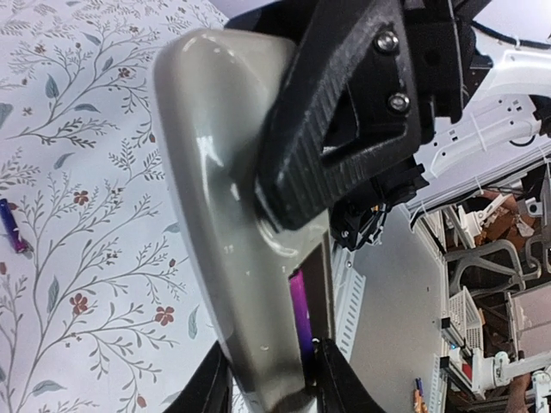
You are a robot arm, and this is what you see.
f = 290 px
In the real scene, point (386, 156) and point (477, 327) are separated by 147.6 centimeters, point to point.
In the real scene, point (400, 15) and point (498, 360) are separated by 102.7 centimeters, point to point.
In the real scene, point (436, 138) and point (37, 204) are separated by 45.5 centimeters, point to point.
Looking at point (477, 327) and point (386, 156), the camera sits closer to point (386, 156).
In this image, the depth of point (37, 204) is roughly 18.3 centimeters.
